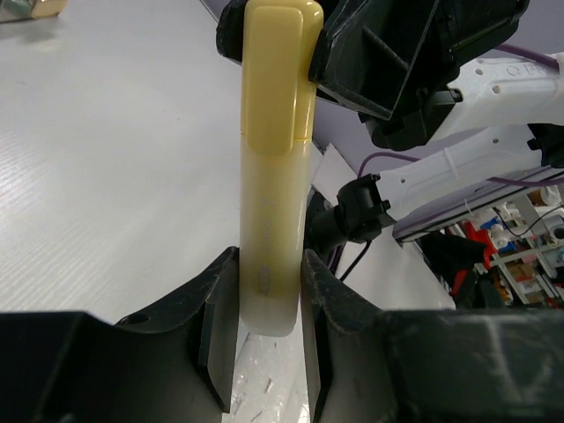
Depth to point (x=210, y=145), please.

497 millimeters

Estimate the distance between the camera and point (x=139, y=168).

391 millimeters

What's the camera depth reading for point (x=478, y=38)?

234 millimeters

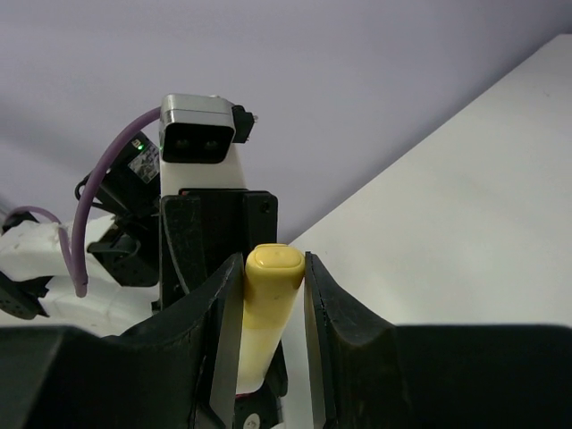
Depth to point (x=279, y=271), please.

128 millimeters

Estimate the distance between the camera and point (x=12, y=109).

607 millimeters

What's the camera depth reading for point (x=206, y=354)?

75 millimeters

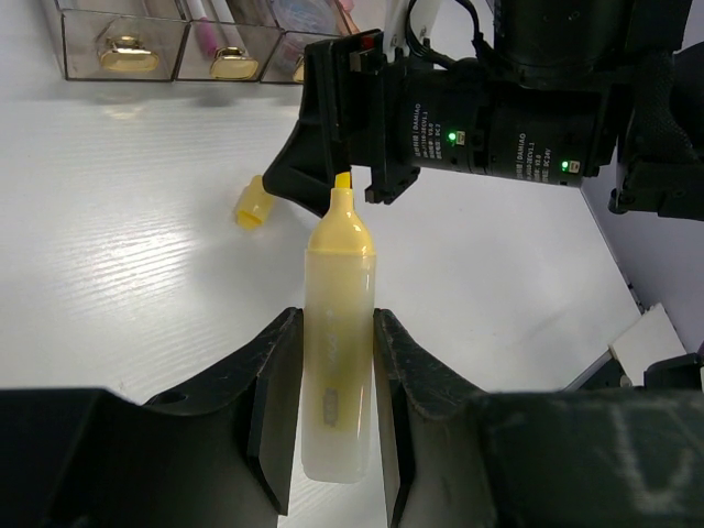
Depth to point (x=70, y=270), please.

277 millimeters

Estimate the distance between the camera and point (x=360, y=276).

140 millimeters

What's the camera depth reading for point (x=190, y=315)?

308 millimeters

